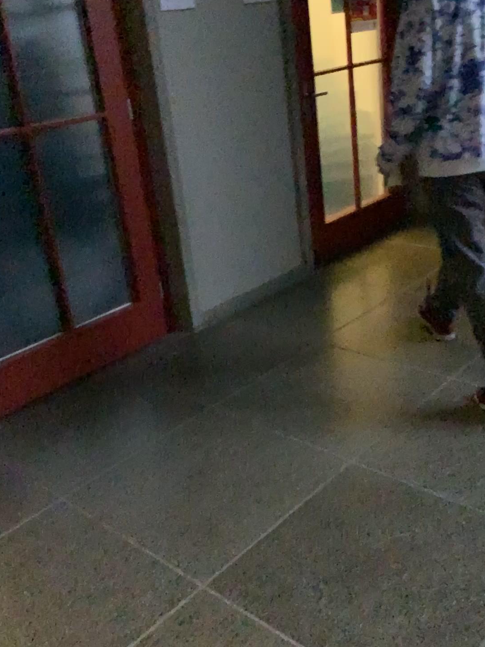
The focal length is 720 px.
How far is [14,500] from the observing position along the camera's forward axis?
2.44 m

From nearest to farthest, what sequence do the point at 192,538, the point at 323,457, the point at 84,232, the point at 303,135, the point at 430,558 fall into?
the point at 430,558 < the point at 192,538 < the point at 323,457 < the point at 84,232 < the point at 303,135

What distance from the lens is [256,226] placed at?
3856 mm

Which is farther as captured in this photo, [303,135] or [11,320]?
[303,135]

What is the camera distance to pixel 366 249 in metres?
4.48

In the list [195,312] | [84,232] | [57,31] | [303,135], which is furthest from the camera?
[303,135]

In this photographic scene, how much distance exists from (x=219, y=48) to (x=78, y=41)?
710 mm

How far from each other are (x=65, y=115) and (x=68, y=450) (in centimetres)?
137

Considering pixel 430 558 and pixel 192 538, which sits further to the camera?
pixel 192 538

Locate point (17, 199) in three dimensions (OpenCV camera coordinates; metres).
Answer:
(-0.90, -0.50, 2.86)

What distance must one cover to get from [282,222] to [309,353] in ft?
3.50

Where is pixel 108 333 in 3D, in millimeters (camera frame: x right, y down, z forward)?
(-613, 44, 3313)

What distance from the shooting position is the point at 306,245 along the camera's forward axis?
417 cm

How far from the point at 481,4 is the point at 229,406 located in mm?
1711

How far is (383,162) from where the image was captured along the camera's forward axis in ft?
8.56

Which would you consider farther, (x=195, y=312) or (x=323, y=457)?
(x=195, y=312)

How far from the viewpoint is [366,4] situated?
432cm

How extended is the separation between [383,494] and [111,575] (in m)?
0.84

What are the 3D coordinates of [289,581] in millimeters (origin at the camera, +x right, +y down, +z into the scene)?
(126, 684, 1946)

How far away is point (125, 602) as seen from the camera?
1.95 metres

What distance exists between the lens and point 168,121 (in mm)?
3271

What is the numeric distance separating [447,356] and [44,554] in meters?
1.77

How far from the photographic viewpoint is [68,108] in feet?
9.79
